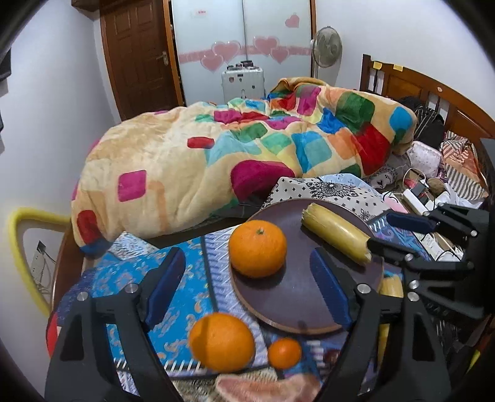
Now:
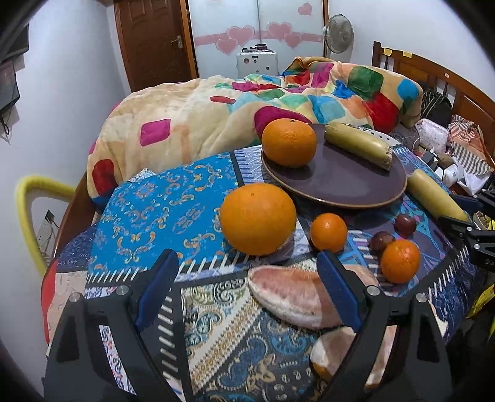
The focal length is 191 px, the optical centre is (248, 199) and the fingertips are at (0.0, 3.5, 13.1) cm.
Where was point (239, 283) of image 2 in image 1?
[211, 382]
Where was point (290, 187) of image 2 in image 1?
[253, 310]
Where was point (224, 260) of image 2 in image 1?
[198, 364]
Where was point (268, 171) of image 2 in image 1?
[235, 283]
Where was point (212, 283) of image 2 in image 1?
[191, 379]
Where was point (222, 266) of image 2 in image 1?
[197, 368]
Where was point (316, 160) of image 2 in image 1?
[286, 261]
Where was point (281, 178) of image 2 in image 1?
[247, 295]
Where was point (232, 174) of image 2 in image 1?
[203, 273]
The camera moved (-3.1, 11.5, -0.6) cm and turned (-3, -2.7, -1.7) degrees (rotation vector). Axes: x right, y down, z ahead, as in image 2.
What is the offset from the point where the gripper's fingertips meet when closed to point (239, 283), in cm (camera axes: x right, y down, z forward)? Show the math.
In image 1: (211, 382)
Lens distortion: too large to triangulate
Depth by eye ≈ 14.0 cm
Right of the camera ≈ -0.7 cm
Down from the camera ≈ 6.6 cm
Offset = (right, down, depth) − fingertips = (-0.7, 6.6, 14.0) − (0.0, 3.5, 13.1) = (-0.7, 3.1, 0.9) cm
Would closing now pinch that exact spot? no
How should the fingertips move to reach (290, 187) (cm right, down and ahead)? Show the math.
In image 1: (253, 310)
Lens distortion: too large to triangulate
Depth by eye ≈ 18.0 cm
Right of the camera = (x − centre x) × depth / focal length = (290 − 248) × 18.0 / 191 = 4.0 cm
Down from the camera = (y − centre y) × depth / focal length = (187 − 199) × 18.0 / 191 = -1.1 cm
Offset = (right, down, depth) − fingertips = (4.0, -1.1, 18.0) − (0.0, 3.5, 13.1) = (4.0, -4.6, 4.9) cm
Would closing now pinch that exact spot? no
